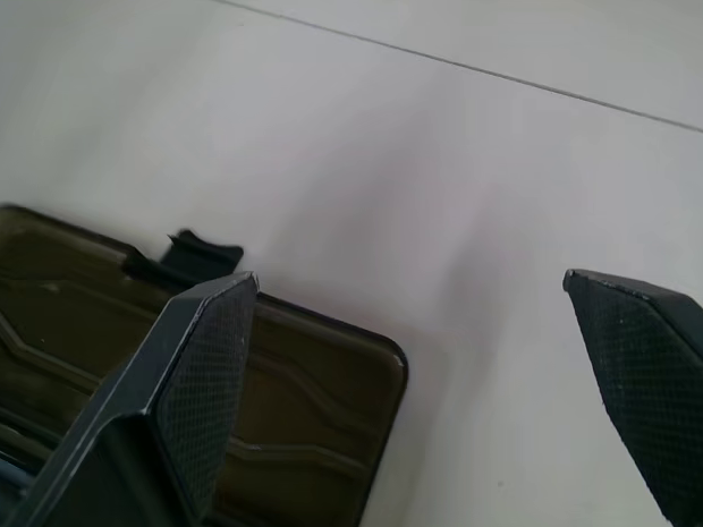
How long would a straight line from the spot at pixel (304,8) to the spot at pixel (651,467) be, in mm? Use a full sentence.
A string stretched from the spot at pixel (304,8) to the spot at pixel (651,467) would measure 287 mm.

Which is the far one, the spot at pixel (460,307) or the spot at pixel (651,467)? Use a full sentence.
Of the spot at pixel (460,307) and the spot at pixel (651,467), the camera is farther from the spot at pixel (460,307).

For this image, determine the depth of the spot at pixel (423,443). Give it in mm. Use a full sentence.
The spot at pixel (423,443) has a depth from the camera of 157 mm.

Quick one: depth of the spot at pixel (364,167), in mm? Use a full sentence.
The range from the camera to the spot at pixel (364,167) is 214 mm.

